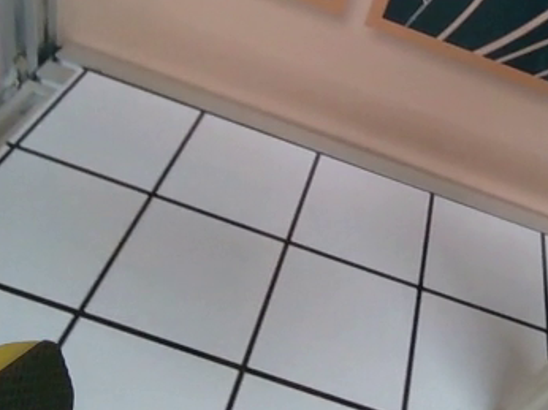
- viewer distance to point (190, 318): 39.5 centimetres
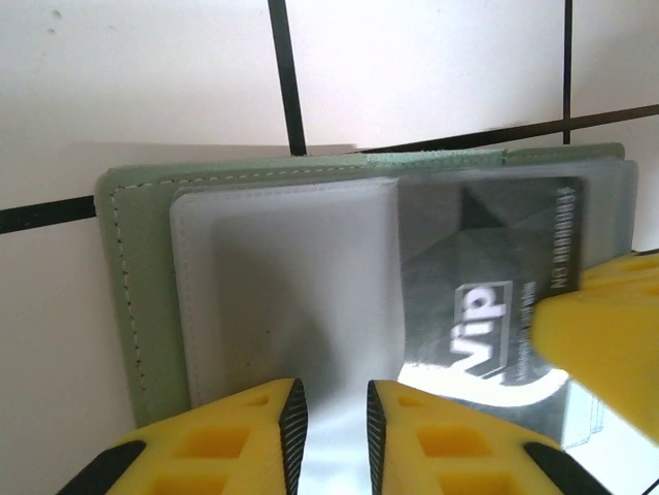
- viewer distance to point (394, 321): 10.1 centimetres
